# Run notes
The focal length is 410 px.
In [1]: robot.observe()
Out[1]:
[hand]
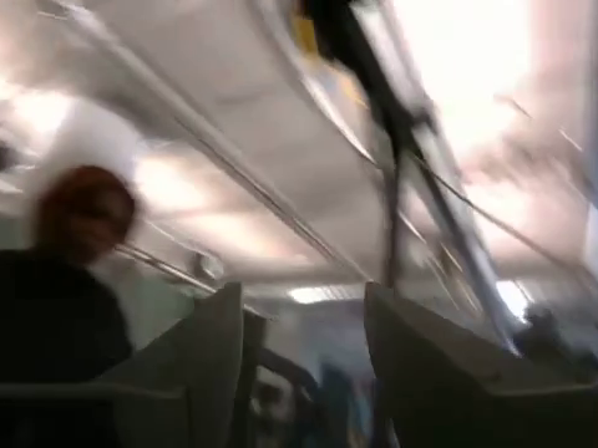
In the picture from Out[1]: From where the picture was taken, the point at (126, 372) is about 6cm away.
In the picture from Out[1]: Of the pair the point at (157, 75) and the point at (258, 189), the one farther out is the point at (258, 189).
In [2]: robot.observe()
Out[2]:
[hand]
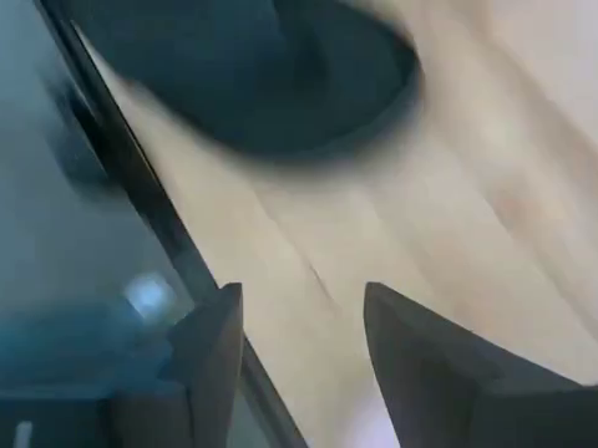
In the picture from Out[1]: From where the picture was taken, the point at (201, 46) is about 191cm away.
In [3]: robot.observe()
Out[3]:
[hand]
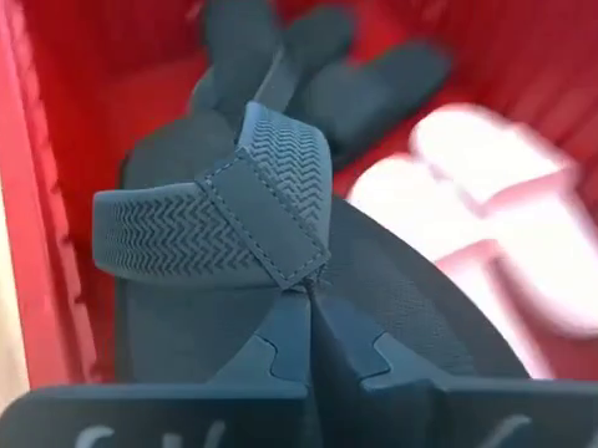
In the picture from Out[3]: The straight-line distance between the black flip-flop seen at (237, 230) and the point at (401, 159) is 33cm.
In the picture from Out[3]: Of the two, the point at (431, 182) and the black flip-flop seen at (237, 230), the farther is the point at (431, 182).
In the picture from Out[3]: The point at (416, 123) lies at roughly 46cm from the camera.
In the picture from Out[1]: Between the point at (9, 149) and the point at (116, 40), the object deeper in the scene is the point at (9, 149).
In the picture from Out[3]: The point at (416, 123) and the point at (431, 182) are 9cm apart.
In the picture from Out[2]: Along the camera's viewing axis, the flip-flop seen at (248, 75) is 21cm out.
